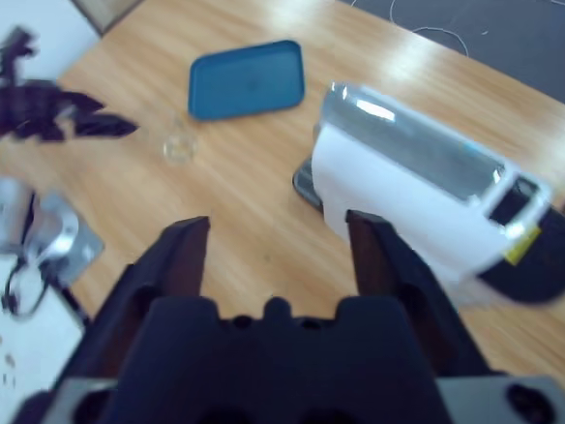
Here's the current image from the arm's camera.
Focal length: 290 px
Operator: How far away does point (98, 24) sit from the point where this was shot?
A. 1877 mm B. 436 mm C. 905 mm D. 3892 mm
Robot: C
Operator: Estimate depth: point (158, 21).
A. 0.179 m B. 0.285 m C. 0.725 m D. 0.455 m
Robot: C
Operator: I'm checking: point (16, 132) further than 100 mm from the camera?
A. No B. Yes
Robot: B
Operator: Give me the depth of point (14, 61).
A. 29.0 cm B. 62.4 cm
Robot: A
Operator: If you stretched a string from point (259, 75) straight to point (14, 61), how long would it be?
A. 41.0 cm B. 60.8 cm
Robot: A
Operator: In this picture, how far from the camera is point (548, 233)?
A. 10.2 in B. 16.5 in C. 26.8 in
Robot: A
